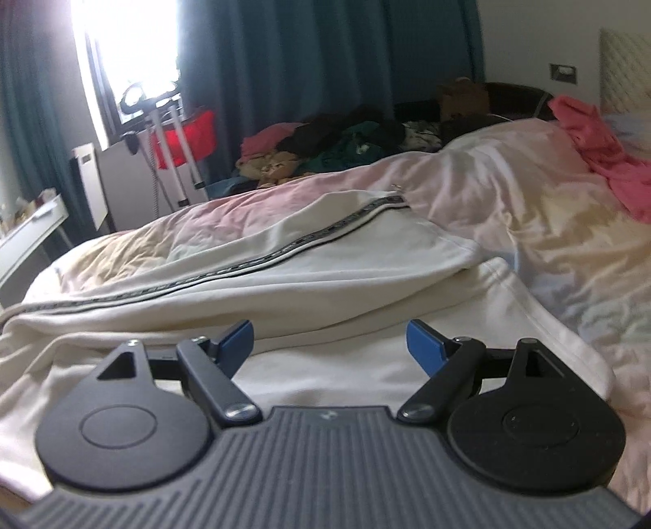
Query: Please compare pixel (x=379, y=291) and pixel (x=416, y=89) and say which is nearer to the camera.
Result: pixel (x=379, y=291)
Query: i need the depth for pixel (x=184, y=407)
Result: 5.4 cm
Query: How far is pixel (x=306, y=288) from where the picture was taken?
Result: 34.9 cm
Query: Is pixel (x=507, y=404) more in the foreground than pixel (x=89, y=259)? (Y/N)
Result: Y
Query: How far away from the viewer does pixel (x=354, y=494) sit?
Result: 3.6 cm
